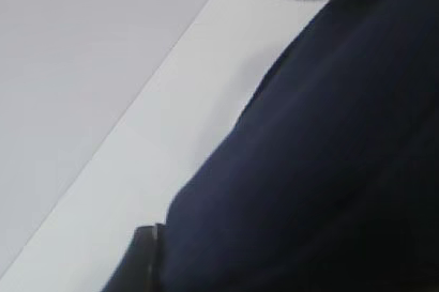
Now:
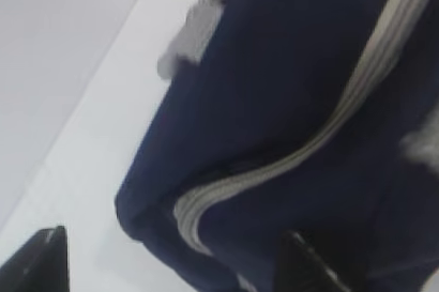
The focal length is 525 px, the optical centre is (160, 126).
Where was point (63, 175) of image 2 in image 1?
[144, 126]
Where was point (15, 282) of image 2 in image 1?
on the gripper
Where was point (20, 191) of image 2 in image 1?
[96, 139]
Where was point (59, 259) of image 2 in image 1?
on the gripper
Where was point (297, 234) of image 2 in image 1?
on the gripper
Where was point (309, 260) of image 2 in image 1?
on the gripper
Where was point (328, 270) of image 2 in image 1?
on the gripper
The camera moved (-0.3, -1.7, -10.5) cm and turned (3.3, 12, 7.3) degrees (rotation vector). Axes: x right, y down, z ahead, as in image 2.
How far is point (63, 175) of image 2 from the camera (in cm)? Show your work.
Match in image 1: (144, 126)
Lens distortion: small
Without the rotation = (144, 126) rotated by (-3.3, -12, -7.3) degrees = (34, 166)
Disparity in x = 34 − 63 = -29 px
Pixels from centre = 34 − 160 = -126 px
Depth = (focal length × move right − pixels from centre × move ahead) ÷ disparity = (525 × (-0.3) − (-126) × (-10.5)) ÷ (-29) = (-157.5 − 1323) ÷ (-29) = -1480.5 ÷ (-29) = 51.1 cm
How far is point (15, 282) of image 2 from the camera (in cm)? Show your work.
Match in image 1: it moves with the camera, so can't triangulate
Estimated depth ≈ 9.1 cm
